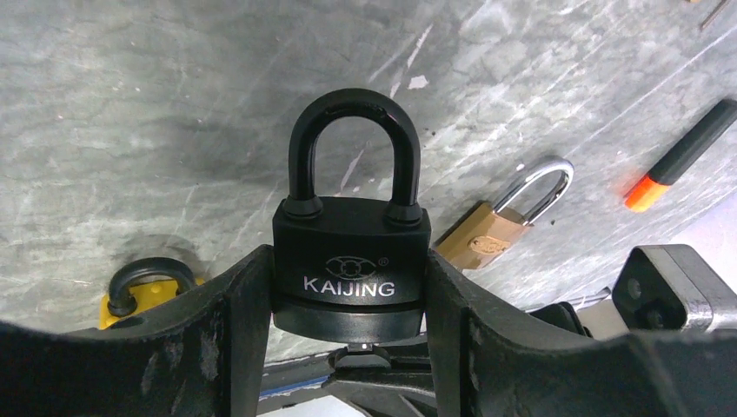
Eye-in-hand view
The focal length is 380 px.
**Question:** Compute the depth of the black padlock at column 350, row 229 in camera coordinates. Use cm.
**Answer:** About 11.9 cm.

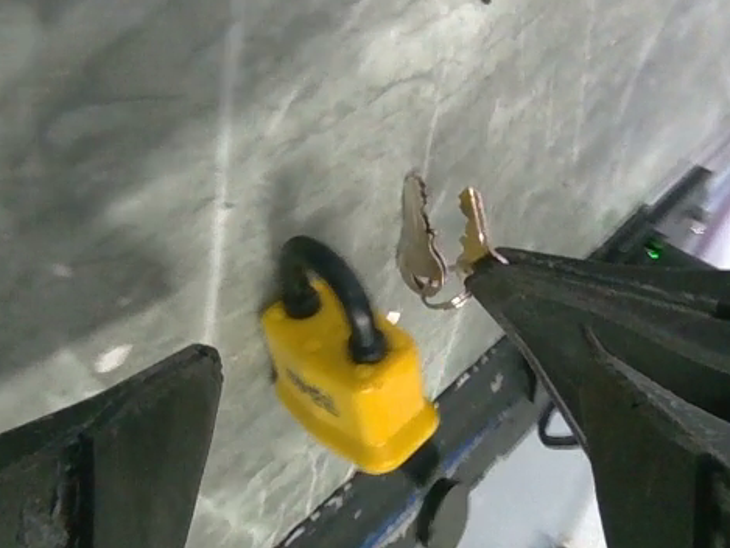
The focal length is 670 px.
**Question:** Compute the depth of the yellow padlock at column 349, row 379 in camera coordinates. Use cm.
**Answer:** About 17.0 cm.

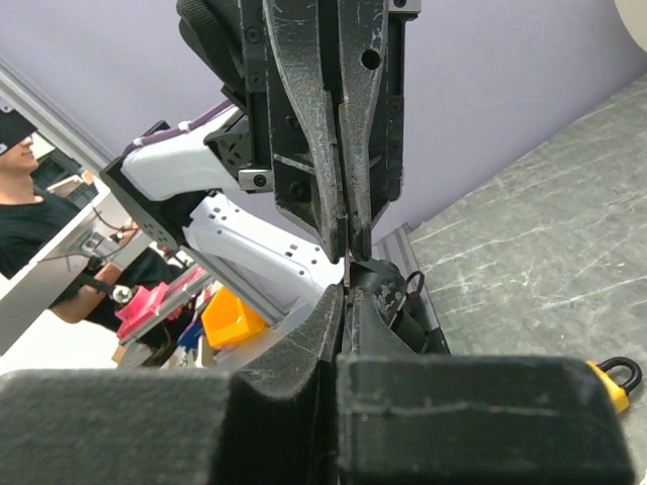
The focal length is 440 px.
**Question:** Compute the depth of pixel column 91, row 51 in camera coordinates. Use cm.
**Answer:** About 64.5 cm.

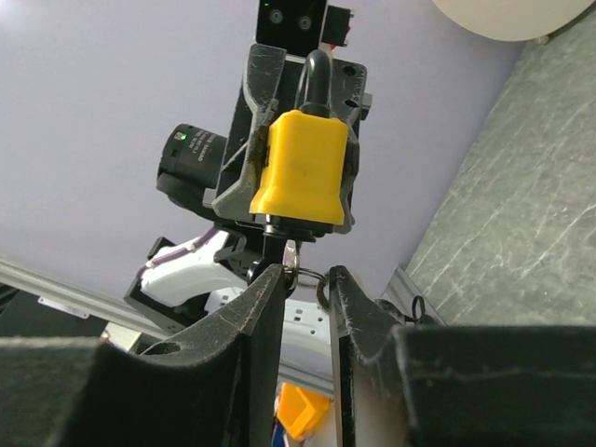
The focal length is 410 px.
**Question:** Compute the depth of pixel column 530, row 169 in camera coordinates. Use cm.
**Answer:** About 53.4 cm.

